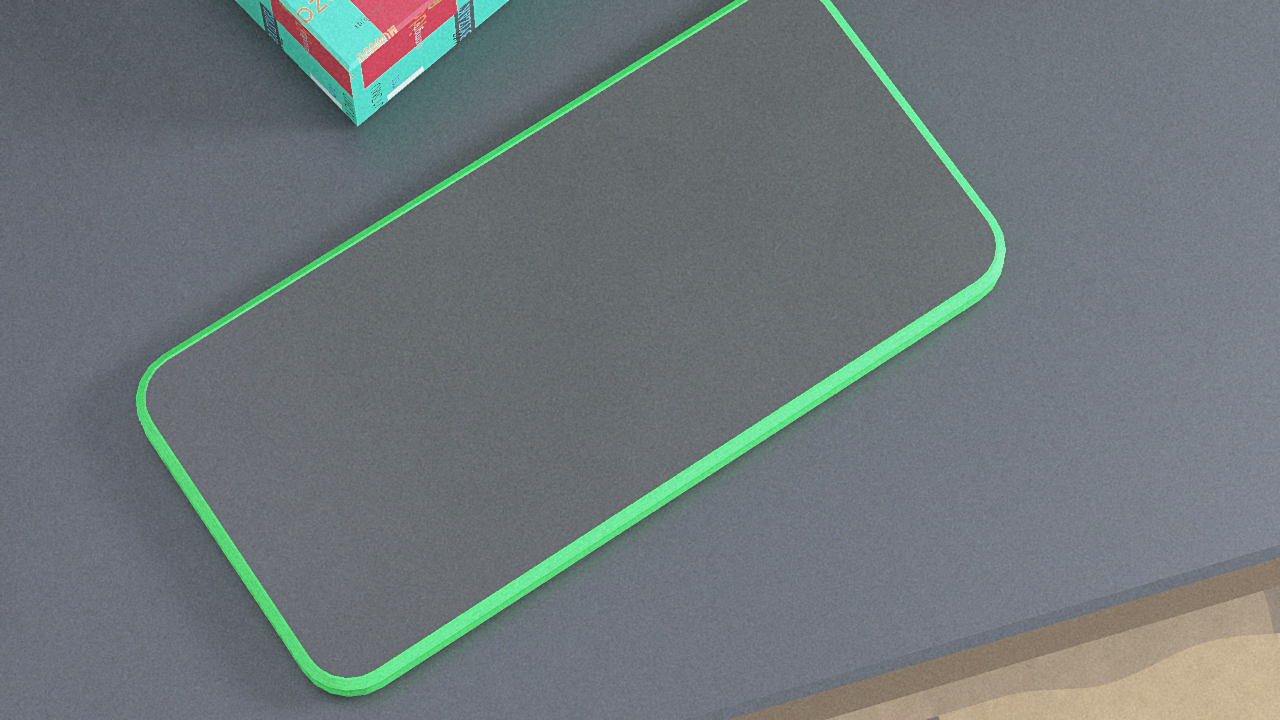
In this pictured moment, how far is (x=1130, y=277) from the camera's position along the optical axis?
28.26 inches

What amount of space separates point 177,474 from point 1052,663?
86.7cm

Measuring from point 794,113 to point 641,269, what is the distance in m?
0.045

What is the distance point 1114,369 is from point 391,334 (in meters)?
0.141

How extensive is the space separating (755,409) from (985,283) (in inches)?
2.06

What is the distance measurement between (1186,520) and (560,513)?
0.397 ft

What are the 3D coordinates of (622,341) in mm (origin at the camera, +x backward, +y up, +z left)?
(-703, 4, 3)

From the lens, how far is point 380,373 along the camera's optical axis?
27.59 inches

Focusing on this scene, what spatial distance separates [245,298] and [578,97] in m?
0.077

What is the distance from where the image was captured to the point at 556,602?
0.695m

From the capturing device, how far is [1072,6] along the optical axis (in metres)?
0.737

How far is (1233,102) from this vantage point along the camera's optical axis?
73.0 cm

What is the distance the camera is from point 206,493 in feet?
2.272

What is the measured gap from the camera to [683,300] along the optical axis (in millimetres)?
706

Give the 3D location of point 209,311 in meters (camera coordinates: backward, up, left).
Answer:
(-0.713, 0.009, 0.084)

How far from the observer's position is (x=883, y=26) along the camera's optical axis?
735mm

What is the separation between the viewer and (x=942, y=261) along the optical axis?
710 millimetres

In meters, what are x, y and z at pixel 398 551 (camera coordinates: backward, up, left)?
(-0.689, -0.036, 0.046)
